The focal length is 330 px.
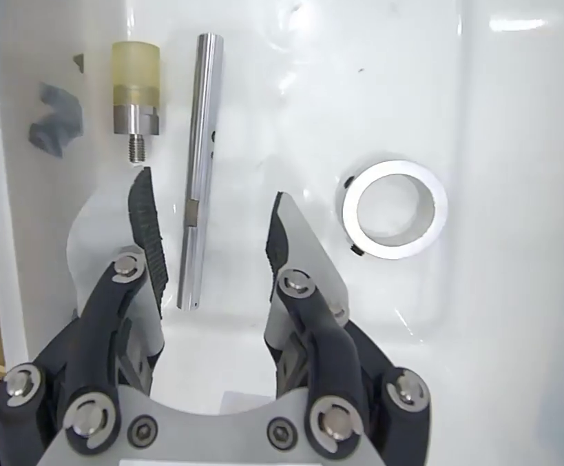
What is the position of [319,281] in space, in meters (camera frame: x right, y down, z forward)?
(0.010, 0.013, 0.098)

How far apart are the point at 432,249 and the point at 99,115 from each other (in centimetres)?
18.6

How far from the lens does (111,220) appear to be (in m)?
0.09

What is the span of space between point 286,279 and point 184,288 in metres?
0.12

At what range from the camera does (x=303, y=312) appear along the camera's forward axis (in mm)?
86

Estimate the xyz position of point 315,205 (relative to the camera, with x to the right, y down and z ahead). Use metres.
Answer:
(0.018, -0.015, 0.187)

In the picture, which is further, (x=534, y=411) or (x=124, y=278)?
(x=534, y=411)

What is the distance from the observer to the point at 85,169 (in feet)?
0.45

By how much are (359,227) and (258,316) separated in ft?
0.25

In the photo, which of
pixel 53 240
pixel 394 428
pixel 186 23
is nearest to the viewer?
pixel 394 428

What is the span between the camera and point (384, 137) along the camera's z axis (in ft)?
0.59

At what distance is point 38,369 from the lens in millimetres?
66

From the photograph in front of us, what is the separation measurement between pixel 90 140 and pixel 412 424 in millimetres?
154

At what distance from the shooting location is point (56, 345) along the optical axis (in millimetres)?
73

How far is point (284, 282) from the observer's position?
9.4cm

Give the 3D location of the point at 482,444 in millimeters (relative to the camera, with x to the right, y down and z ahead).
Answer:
(118, 126, 226)

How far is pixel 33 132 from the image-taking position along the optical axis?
0.10 metres

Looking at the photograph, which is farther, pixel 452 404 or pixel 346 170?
pixel 452 404

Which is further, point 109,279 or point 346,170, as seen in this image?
point 346,170

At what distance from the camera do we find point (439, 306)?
203mm

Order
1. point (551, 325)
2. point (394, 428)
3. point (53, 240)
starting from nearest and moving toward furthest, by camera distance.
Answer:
1. point (394, 428)
2. point (53, 240)
3. point (551, 325)

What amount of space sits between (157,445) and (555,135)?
0.722 feet

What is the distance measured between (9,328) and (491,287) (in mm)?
230
